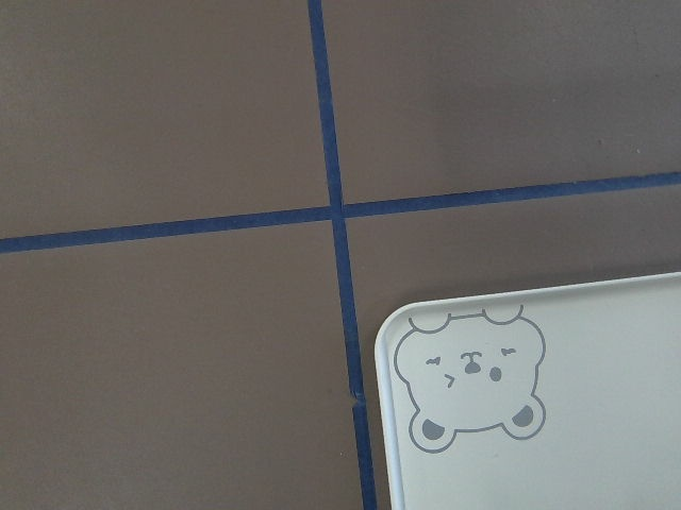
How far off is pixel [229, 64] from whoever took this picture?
roughly 36 centimetres
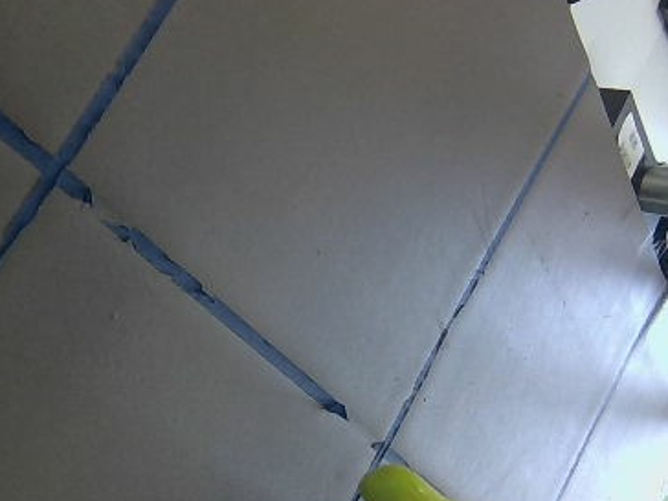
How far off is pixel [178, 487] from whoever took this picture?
roughly 52 centimetres
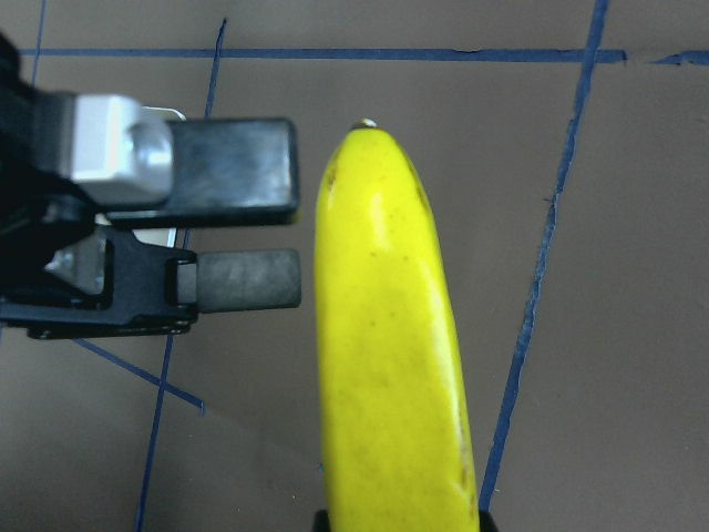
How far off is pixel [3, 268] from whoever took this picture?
roughly 13 centimetres
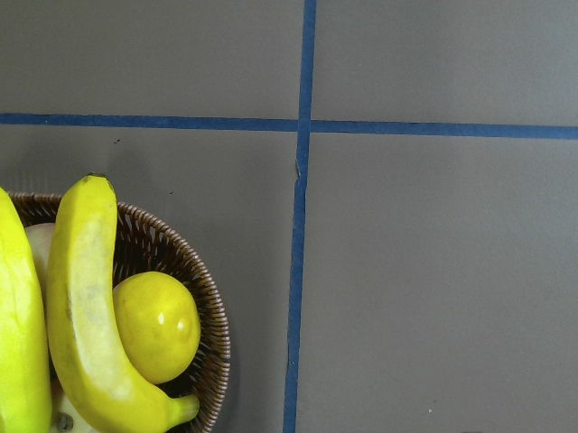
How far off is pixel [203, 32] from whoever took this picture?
roughly 35 centimetres
